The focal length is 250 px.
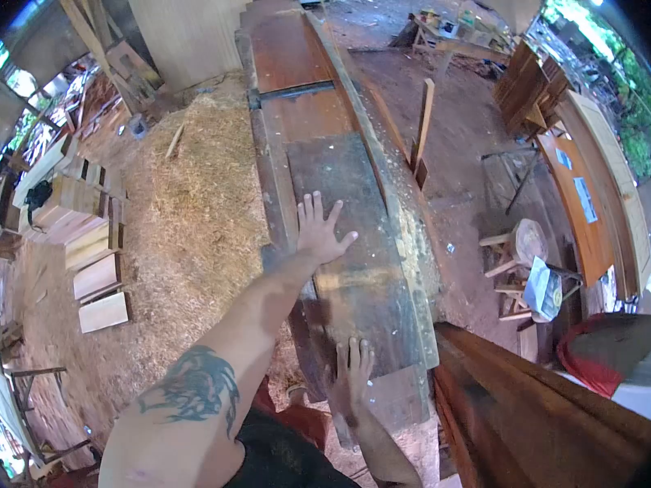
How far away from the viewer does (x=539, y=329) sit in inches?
63.73

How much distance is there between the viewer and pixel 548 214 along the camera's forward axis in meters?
2.109

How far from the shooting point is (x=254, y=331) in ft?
0.966

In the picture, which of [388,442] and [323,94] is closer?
[388,442]

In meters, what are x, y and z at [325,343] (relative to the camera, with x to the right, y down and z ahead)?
(0.001, 0.265, 0.632)

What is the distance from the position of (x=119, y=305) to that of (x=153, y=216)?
0.656 meters

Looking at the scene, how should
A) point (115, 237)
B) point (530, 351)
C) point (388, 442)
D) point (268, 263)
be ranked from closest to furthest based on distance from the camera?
point (388, 442) < point (268, 263) < point (115, 237) < point (530, 351)

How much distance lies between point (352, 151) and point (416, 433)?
5.072ft

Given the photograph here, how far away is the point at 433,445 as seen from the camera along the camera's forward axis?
1.068 meters

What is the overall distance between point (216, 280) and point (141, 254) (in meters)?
0.630

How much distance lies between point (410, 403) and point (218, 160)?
54.23 inches

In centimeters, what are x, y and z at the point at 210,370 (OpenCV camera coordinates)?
(-11.6, 12.7, 21.2)

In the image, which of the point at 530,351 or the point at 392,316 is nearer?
the point at 392,316

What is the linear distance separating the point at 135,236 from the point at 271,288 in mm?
1687

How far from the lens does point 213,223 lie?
127.0 centimetres

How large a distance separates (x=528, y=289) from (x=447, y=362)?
3.382 feet

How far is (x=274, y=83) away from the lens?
83.2 cm

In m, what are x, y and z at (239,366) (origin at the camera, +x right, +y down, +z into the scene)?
(-0.092, 0.133, 0.237)

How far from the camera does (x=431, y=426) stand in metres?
1.111

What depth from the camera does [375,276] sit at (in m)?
0.610

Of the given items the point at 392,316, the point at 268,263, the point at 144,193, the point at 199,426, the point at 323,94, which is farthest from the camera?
the point at 144,193

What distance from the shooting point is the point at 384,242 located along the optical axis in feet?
2.072

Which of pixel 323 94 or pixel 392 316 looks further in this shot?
pixel 323 94
